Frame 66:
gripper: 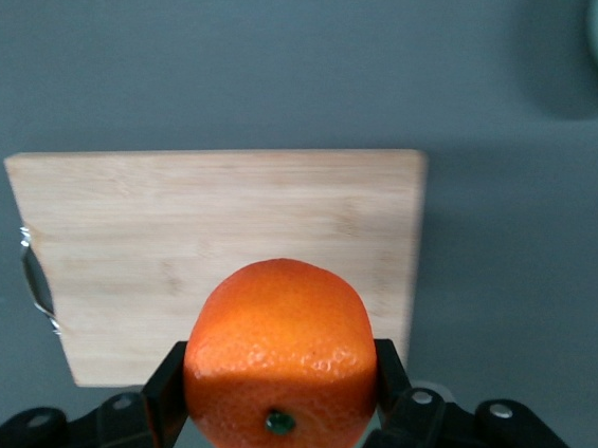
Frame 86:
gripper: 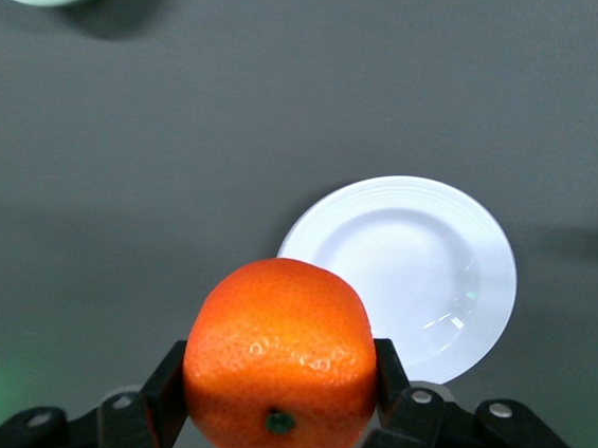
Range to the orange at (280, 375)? Roughly 11.9 cm
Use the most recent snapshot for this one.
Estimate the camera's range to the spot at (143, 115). Roughly 38.3 cm
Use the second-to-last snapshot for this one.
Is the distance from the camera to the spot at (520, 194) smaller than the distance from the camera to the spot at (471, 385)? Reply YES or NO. YES
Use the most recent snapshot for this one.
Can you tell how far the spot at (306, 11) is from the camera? Roughly 34.8 cm
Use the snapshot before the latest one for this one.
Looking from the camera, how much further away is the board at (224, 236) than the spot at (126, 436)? Roughly 25.4 cm
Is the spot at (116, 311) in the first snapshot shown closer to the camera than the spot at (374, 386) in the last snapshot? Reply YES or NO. NO
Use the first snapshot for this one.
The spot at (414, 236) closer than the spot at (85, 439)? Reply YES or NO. NO
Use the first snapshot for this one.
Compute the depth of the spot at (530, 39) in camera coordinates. Roughly 29.5 cm
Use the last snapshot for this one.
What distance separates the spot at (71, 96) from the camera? Roughly 38.3 cm
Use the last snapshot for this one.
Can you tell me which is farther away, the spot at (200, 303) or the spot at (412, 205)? The spot at (200, 303)
